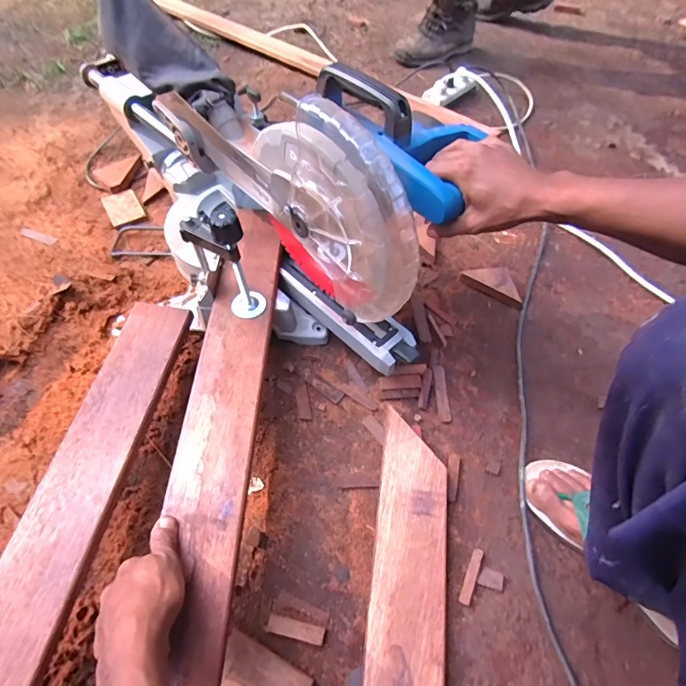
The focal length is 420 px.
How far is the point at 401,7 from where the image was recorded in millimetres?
1481

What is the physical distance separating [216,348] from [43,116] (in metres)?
0.919

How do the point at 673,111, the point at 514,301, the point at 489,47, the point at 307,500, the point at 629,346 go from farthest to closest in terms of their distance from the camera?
the point at 489,47 → the point at 673,111 → the point at 514,301 → the point at 307,500 → the point at 629,346

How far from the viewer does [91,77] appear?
2.555ft

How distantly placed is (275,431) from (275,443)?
0.055ft

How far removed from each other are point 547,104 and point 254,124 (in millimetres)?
869

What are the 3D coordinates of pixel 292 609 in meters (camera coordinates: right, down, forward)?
(-0.060, 0.316, 0.503)

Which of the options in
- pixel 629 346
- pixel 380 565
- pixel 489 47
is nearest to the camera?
pixel 629 346

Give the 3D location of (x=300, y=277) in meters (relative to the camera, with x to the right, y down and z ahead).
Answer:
(-0.068, -0.105, 0.684)

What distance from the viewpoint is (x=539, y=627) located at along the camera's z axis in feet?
1.599

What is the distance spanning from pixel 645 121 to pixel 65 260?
1.382 metres

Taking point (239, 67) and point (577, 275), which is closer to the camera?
point (577, 275)

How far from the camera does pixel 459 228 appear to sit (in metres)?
0.474

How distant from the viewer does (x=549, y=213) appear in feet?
1.386

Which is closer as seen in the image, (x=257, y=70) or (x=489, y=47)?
(x=257, y=70)

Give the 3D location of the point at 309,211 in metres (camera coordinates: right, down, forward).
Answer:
(-0.040, -0.160, 0.514)

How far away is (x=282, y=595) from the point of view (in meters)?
0.512

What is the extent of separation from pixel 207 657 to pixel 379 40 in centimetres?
159.0

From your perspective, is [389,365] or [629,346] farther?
[389,365]

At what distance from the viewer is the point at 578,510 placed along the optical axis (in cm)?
52.5

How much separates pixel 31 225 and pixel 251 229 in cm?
47.3

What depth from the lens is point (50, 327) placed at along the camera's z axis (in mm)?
695

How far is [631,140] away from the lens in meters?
1.043
